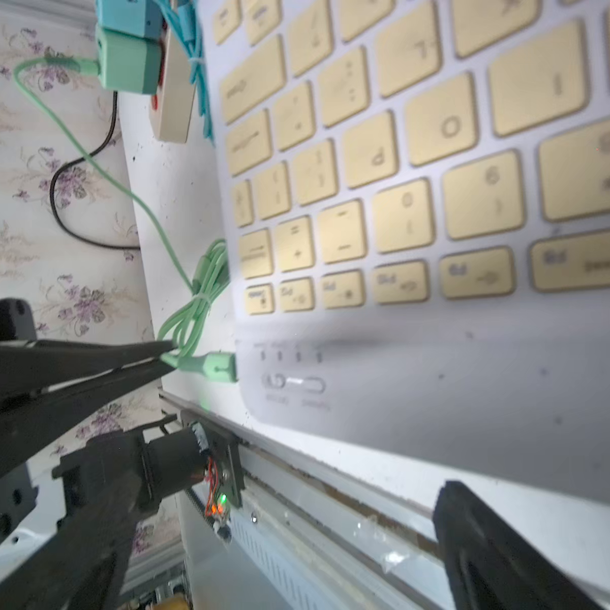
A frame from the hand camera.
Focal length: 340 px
If air were blown at the green charger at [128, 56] from the photo's middle outward, which way would the green charger be pushed, left or right?
Left.
To set a sponge in the same half of the image as the green charger, should the robot put it in the left or right half?
Left.
